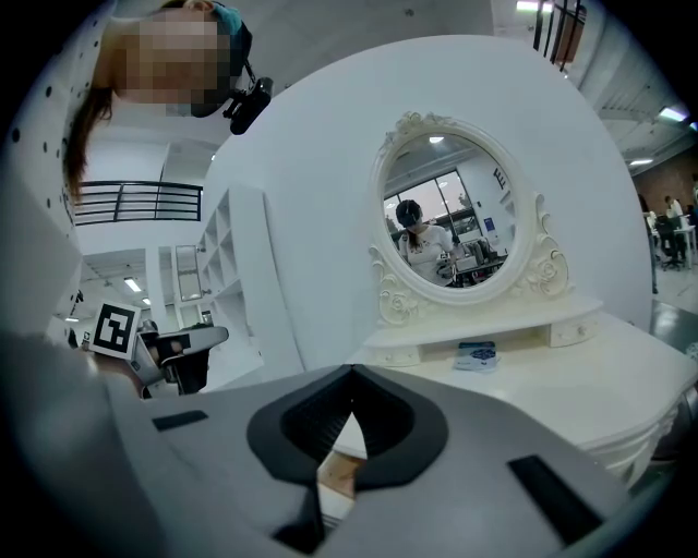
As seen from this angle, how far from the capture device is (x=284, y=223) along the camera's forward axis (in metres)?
0.935

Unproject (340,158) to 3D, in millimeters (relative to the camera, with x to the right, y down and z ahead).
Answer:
(-50, -587, 671)

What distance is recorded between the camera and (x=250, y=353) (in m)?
1.038

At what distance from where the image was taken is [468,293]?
0.459 m

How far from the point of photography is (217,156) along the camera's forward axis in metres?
1.680

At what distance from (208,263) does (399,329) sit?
1.589 m

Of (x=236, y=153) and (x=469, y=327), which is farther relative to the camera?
(x=236, y=153)

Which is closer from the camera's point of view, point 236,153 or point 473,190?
point 473,190

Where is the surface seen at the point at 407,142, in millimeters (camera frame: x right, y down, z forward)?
(209, -525, 488)

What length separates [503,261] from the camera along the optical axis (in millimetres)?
419

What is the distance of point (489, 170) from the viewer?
39.2 centimetres

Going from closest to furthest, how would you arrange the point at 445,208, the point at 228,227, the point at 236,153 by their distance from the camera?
the point at 445,208
the point at 228,227
the point at 236,153

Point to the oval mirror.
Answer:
(459, 225)

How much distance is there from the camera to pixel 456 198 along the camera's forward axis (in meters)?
0.473

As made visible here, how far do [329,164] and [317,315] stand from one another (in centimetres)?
78.6

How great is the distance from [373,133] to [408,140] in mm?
187

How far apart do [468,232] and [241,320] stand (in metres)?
1.733

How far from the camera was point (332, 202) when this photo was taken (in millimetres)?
730
